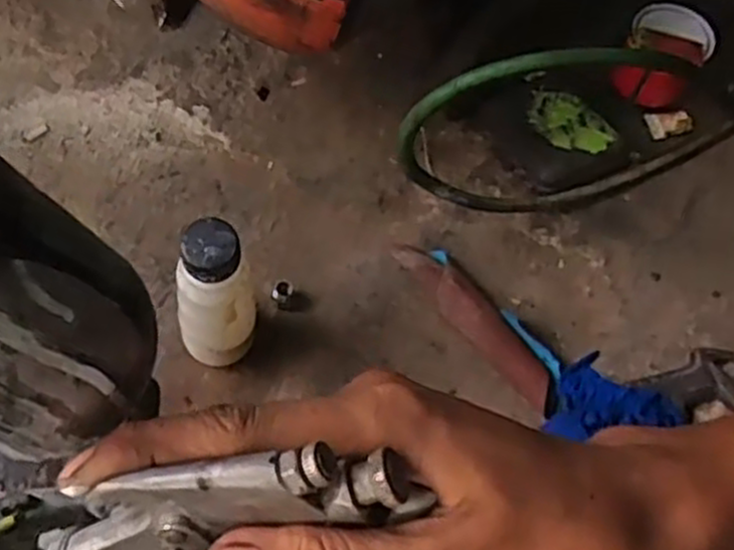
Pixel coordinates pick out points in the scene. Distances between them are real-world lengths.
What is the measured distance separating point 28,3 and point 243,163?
313mm

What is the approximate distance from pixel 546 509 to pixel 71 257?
0.513ft

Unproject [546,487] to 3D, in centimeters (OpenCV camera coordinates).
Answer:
(5.0, 6.1, 25.3)

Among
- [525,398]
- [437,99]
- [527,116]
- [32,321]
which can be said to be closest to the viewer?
[32,321]

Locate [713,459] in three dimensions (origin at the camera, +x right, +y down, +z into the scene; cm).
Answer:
(11.1, 5.8, 29.2)

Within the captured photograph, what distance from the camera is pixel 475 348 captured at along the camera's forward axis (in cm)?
70.3

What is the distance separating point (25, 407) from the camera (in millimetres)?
218

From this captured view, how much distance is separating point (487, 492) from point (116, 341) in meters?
0.12

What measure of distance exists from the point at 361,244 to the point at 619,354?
0.778 ft

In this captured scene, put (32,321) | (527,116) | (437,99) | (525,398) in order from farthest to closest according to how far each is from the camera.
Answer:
(527,116) > (525,398) > (437,99) > (32,321)

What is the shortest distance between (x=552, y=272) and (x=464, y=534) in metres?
0.53

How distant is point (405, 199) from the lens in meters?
0.78

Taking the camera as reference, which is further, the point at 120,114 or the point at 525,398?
the point at 120,114

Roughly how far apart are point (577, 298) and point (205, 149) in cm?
37.8

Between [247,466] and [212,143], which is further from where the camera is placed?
[212,143]

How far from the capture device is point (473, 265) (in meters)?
0.75

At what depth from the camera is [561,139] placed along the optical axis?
2.436 feet

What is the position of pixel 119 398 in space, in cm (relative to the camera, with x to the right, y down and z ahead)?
(-7.7, 3.8, 23.9)

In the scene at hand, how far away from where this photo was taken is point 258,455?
22.7cm

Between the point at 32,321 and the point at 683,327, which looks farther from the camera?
the point at 683,327

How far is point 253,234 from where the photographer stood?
2.467ft

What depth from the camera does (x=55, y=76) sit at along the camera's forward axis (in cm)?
77.1

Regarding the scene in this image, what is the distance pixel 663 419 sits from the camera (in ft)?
2.15
